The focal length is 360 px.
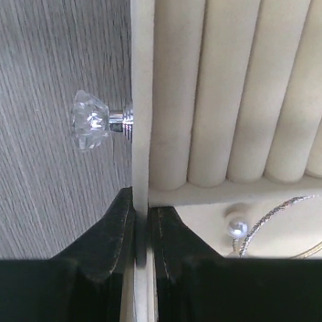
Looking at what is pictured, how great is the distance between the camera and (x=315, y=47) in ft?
0.383

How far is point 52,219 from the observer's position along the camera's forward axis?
0.229m

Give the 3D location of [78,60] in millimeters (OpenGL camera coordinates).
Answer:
(-39, 48, -170)

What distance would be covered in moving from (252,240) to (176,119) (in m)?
0.093

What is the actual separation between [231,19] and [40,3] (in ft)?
0.289

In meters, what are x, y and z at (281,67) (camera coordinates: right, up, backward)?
(0.040, 0.031, -0.119)

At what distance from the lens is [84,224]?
238 mm

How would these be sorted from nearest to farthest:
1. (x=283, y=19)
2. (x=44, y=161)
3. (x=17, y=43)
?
(x=283, y=19) → (x=17, y=43) → (x=44, y=161)

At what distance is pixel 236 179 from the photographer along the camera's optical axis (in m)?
0.144

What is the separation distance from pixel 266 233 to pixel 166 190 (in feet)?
0.234

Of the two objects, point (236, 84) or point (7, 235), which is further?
point (7, 235)

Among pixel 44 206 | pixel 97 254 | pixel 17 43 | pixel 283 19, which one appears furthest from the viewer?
pixel 44 206

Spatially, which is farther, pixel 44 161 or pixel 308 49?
pixel 44 161

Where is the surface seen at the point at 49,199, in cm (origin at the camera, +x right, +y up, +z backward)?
(-6.8, -2.4, -21.8)

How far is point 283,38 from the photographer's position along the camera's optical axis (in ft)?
0.372

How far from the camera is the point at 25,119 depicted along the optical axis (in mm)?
182

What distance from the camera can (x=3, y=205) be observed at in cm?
21.3

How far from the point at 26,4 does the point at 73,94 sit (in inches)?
1.84

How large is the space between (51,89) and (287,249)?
0.151 m

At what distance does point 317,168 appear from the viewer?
147mm

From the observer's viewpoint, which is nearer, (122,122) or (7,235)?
(122,122)

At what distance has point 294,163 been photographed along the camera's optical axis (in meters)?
0.140

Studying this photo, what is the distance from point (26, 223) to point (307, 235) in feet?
0.548
